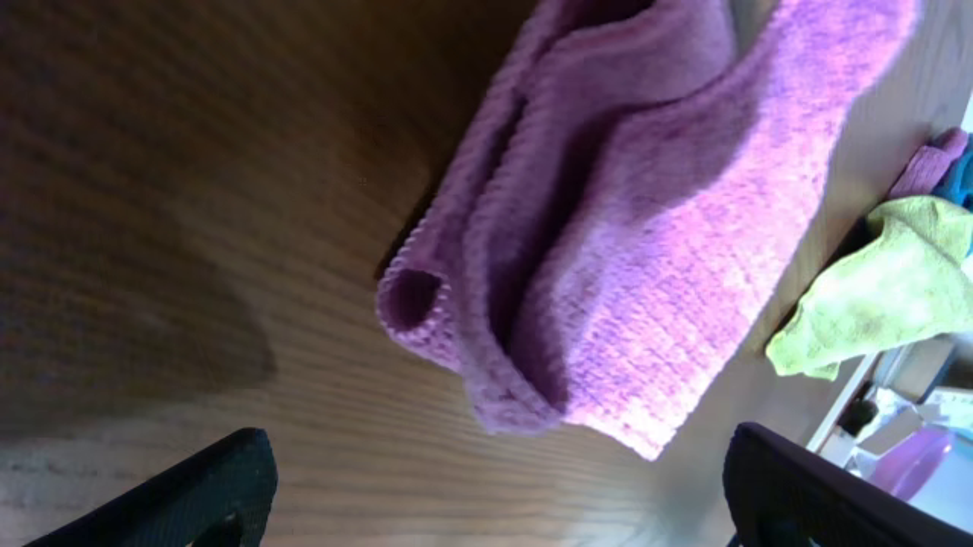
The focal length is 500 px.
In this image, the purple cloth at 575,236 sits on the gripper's right.
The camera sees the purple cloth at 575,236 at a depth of 9.6 centimetres.
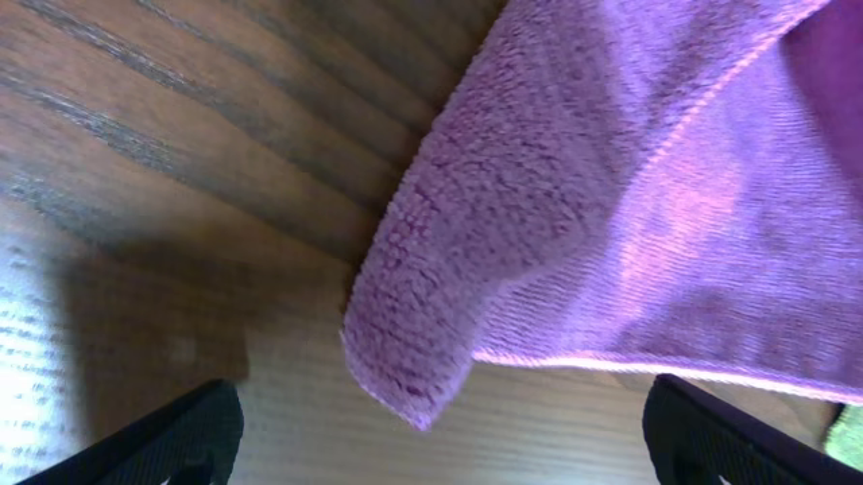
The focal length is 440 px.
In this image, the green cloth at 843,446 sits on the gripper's right.
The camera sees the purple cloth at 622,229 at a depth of 15.0 centimetres.
